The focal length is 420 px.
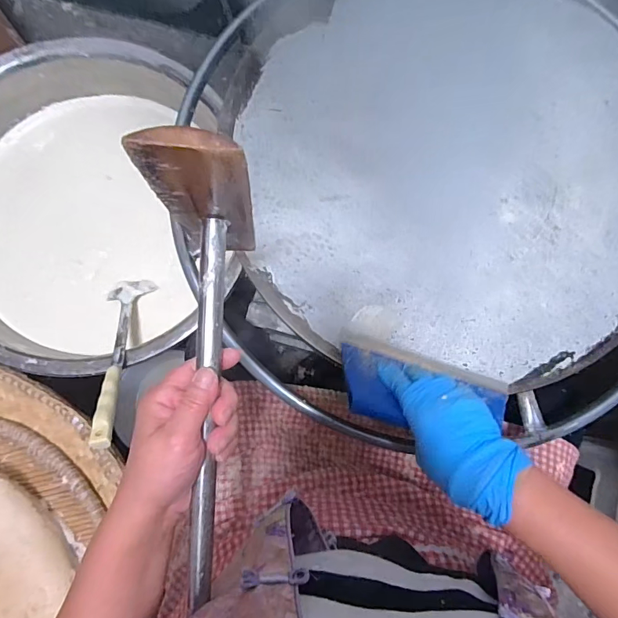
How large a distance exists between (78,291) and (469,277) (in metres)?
0.64

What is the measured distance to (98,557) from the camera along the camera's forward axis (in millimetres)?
282

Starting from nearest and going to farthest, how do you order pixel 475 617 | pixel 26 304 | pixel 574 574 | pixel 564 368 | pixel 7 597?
pixel 475 617, pixel 574 574, pixel 564 368, pixel 7 597, pixel 26 304

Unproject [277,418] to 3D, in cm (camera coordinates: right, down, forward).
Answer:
(-4.3, 15.2, 56.6)

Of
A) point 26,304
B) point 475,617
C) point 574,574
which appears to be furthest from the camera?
point 26,304

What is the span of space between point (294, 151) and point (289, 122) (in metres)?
0.04

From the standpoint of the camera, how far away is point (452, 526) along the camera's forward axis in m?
0.47

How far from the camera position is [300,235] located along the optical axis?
50.8cm

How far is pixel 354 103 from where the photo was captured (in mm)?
545

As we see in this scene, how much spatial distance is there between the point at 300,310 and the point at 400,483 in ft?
0.85

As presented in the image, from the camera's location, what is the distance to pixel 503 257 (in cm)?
50.4

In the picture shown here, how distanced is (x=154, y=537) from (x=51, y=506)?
41.3 centimetres

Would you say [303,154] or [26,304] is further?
[26,304]

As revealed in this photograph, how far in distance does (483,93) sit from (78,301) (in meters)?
0.70

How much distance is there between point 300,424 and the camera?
579 mm

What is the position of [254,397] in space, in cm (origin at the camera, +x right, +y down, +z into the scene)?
(-7.2, 12.0, 55.4)

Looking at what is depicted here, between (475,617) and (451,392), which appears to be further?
(451,392)

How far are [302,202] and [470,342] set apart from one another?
0.855 ft

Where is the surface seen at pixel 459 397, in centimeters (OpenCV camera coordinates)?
(13.2, 7.8, 35.5)

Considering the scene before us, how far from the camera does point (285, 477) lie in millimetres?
516

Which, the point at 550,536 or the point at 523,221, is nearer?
the point at 550,536

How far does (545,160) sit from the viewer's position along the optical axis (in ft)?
1.75

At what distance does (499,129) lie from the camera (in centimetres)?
53.4
